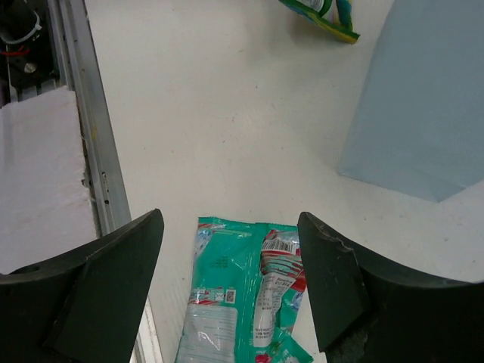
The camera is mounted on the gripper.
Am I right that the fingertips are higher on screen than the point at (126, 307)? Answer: Yes.
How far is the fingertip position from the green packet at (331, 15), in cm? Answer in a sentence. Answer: The green packet at (331, 15) is located 39.8 centimetres from the end effector's fingertips.
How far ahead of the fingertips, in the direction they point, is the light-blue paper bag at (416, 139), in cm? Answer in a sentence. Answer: The gripper's remaining advance to be level with the light-blue paper bag at (416, 139) is 9.6 centimetres.
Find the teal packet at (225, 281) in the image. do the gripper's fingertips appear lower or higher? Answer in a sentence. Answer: In the image, the gripper's fingertips appear higher than the teal packet at (225, 281).
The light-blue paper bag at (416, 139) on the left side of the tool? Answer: No
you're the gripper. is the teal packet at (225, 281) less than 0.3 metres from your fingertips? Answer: Yes
